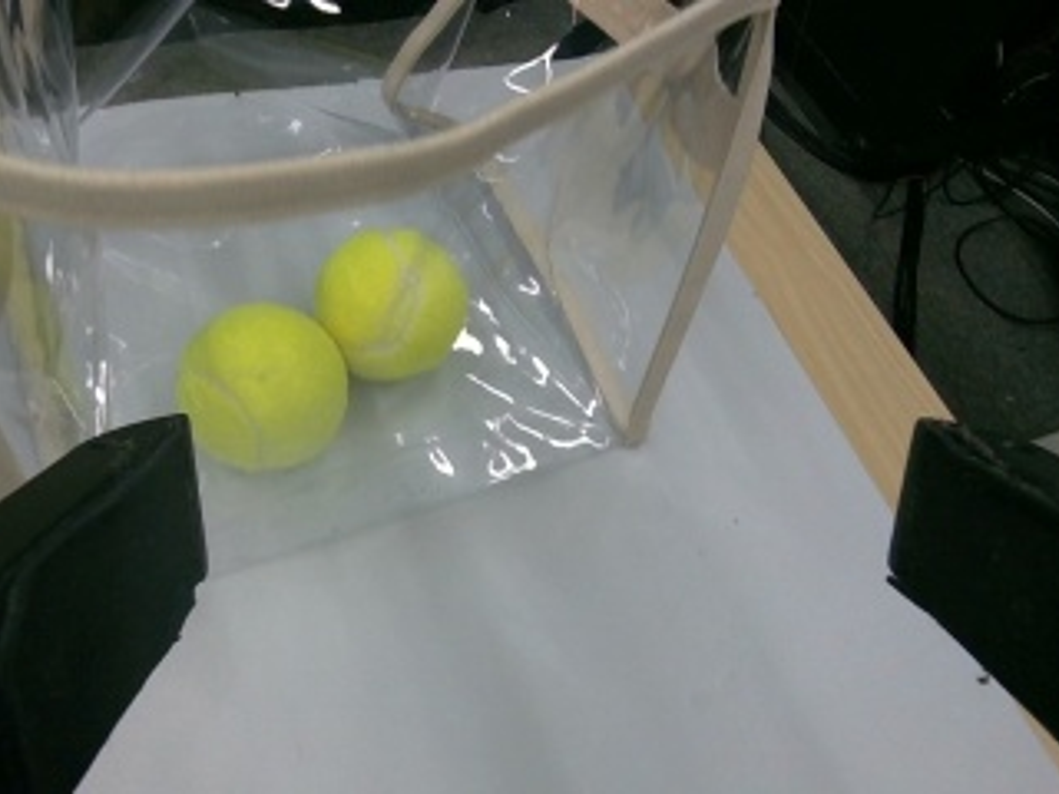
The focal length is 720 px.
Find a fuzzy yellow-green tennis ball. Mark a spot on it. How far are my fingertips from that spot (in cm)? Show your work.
Where the fingertips would meet: pixel (542, 438), depth ≈ 11.2 cm
Fuzzy yellow-green tennis ball: pixel (266, 382), depth ≈ 26.4 cm
Ahead = object depth - fingertip depth = 26.4 - 11.2 = 15.2 cm
Right of the fingertips ≈ -8.9 cm
Down from the fingertips ≈ -1.2 cm
Distance = √(ahead² + right² + down²) = √(15.2² + (-8.9)² + (-1.2)²) = 17.7 cm
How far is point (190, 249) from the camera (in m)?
0.356
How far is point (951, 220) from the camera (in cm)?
148.6
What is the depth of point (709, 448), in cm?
35.8
